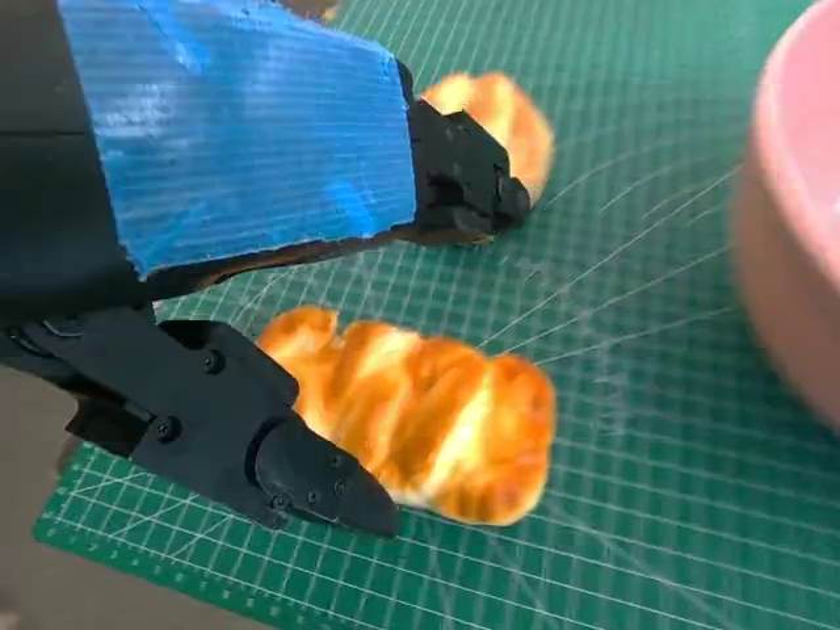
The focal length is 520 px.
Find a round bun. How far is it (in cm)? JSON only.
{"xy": [505, 114], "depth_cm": 21.0}
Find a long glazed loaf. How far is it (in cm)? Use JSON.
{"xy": [428, 420], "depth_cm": 16.1}
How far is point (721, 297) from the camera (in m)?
0.220
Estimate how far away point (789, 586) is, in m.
0.166
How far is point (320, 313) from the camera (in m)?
0.189
